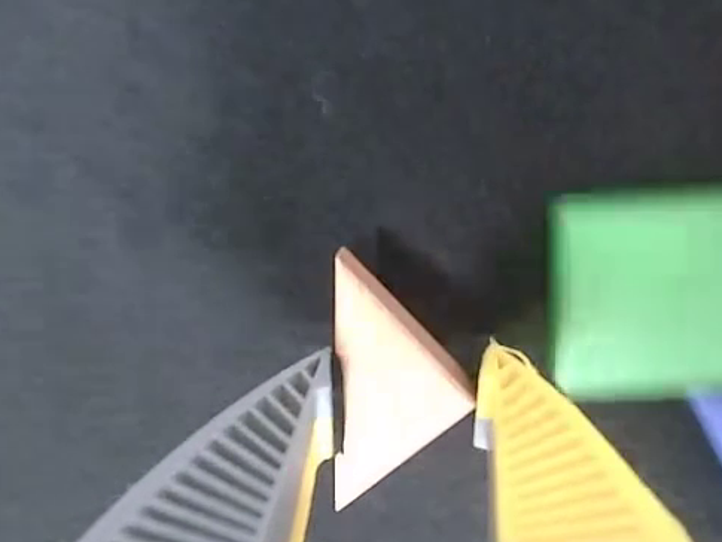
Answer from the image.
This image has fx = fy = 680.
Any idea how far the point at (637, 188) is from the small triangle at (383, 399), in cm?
~5.4 cm
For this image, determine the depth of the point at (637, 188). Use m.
Approximately 0.105 m.
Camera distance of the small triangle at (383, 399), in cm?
11.6 cm.
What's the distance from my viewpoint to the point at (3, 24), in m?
Depth: 0.099 m.
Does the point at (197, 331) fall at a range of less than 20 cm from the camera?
yep
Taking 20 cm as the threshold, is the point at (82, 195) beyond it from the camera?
nope
